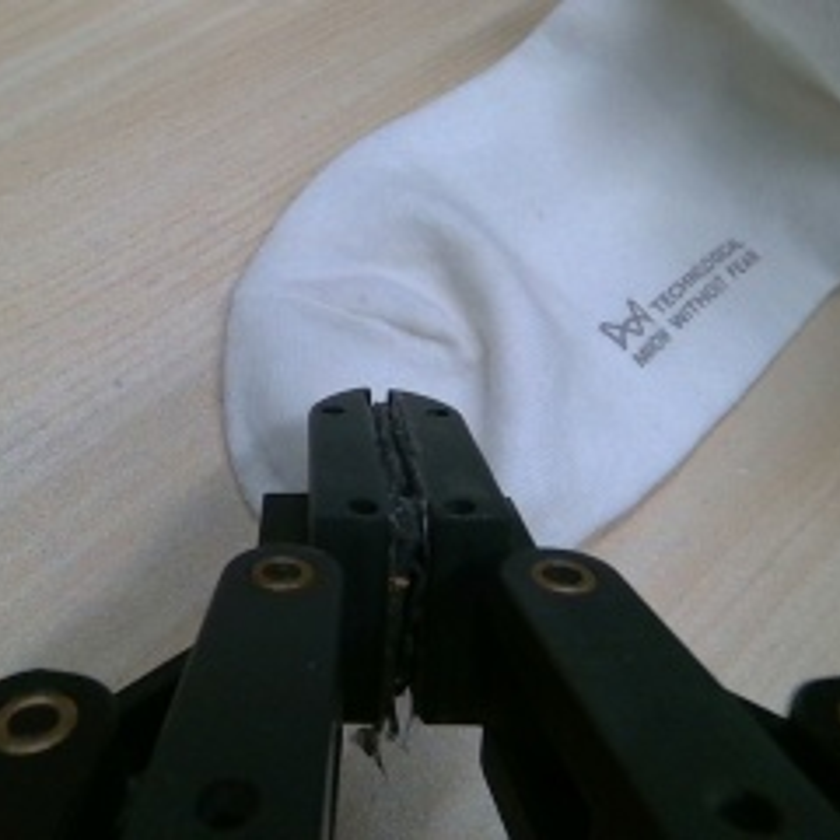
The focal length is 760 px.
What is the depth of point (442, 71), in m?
0.160
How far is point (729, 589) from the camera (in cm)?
12.0
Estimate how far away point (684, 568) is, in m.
0.120
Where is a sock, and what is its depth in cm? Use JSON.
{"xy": [554, 260], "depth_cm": 12.8}
